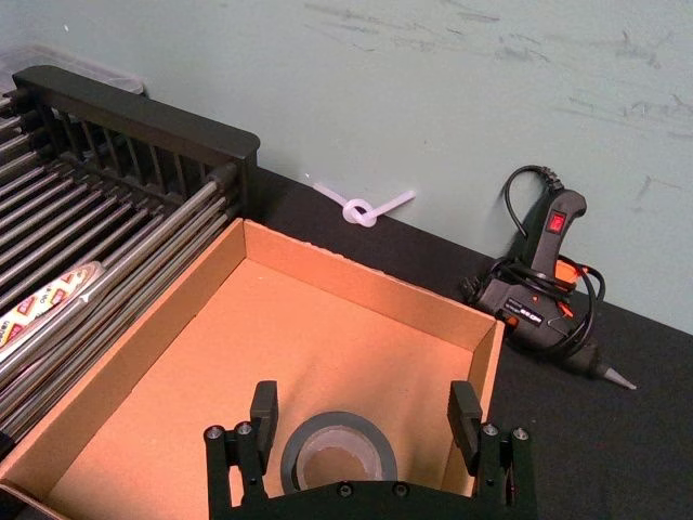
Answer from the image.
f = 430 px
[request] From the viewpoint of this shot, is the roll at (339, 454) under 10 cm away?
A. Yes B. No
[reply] B.
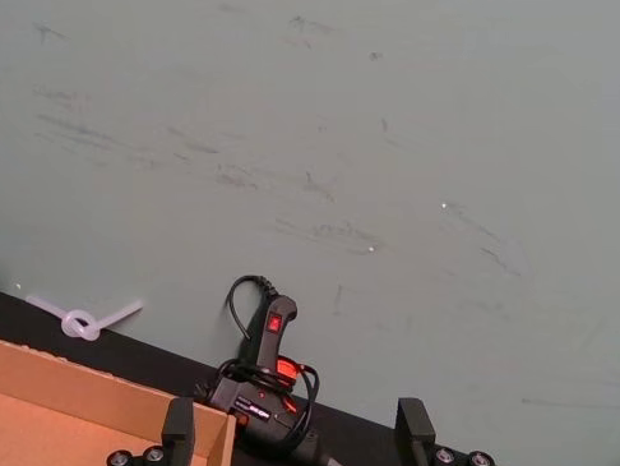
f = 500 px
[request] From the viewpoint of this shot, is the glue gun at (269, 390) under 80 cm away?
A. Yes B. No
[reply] A.
